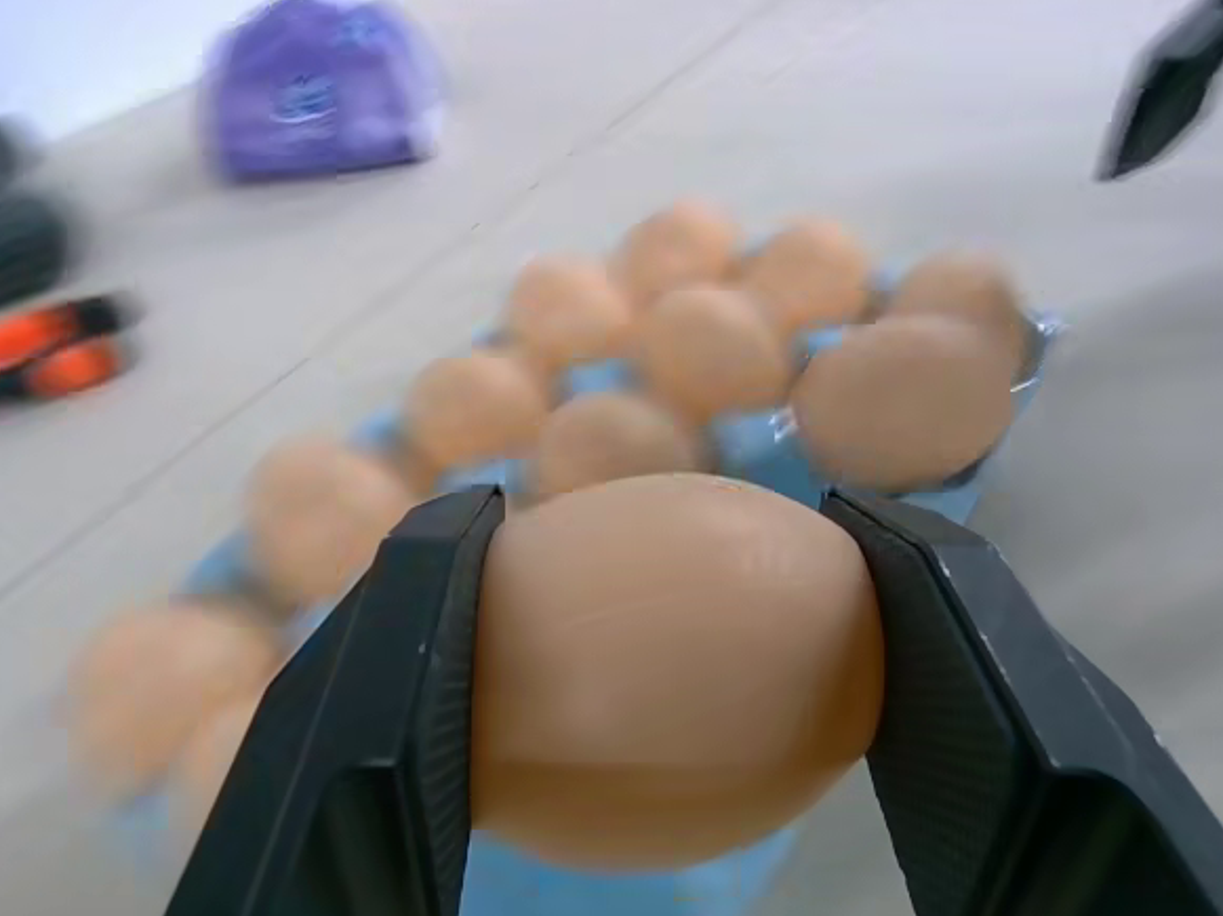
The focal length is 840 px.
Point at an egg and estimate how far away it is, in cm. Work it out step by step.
Position in the image: (678, 664)
Opposite edges: (476, 671), (883, 671)
Span in the image = 883 - 476 = 407 px
Actual span ≈ 4.0 cm
Distance = focal length * actual span / span in the image = 840 * 4.0 / 407 = 8.3 cm
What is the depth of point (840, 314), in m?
0.25
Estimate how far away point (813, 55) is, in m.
0.53
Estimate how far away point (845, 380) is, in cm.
19.6
